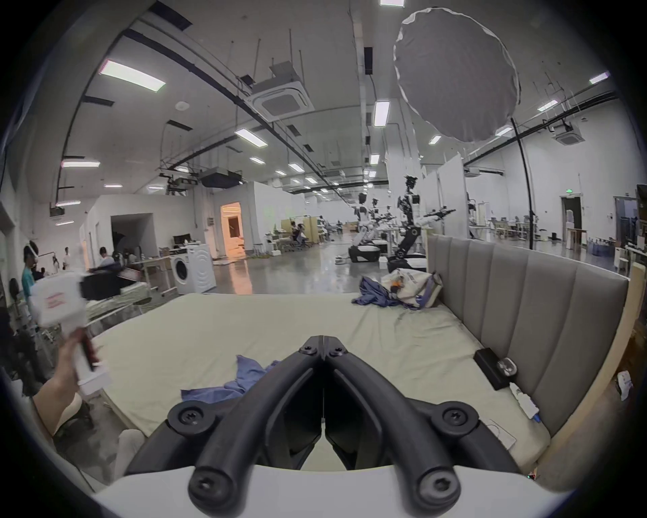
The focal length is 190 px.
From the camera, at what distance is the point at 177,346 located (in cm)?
64.7

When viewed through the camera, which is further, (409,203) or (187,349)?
(409,203)

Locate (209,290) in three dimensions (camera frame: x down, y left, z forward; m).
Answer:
(0.566, 2.096, 3.118)

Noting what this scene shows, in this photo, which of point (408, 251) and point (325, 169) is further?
point (325, 169)

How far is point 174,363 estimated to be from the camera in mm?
527

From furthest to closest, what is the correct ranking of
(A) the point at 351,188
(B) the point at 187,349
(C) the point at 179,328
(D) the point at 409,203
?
(A) the point at 351,188
(D) the point at 409,203
(C) the point at 179,328
(B) the point at 187,349

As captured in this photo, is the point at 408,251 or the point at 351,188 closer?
the point at 408,251

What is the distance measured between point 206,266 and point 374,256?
11.425ft

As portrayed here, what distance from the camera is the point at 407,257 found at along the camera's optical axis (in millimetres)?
2678

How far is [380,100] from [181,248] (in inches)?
189.54

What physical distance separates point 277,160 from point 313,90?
355.2cm

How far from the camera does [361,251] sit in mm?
4277

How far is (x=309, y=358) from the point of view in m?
0.088

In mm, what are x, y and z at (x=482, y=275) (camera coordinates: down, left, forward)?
(56, -550, 512)

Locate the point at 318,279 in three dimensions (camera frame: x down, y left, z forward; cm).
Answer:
(35.8, 8.0, 343.7)

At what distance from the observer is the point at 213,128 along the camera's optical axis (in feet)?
14.795

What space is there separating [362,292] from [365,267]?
109.57 inches

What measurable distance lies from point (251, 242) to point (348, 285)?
17.729ft

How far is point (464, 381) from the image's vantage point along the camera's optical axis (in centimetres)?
36.7

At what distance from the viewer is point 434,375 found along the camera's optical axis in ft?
1.417

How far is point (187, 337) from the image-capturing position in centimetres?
73.6

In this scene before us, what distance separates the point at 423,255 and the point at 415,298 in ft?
6.910

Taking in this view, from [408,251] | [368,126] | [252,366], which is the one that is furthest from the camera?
[368,126]
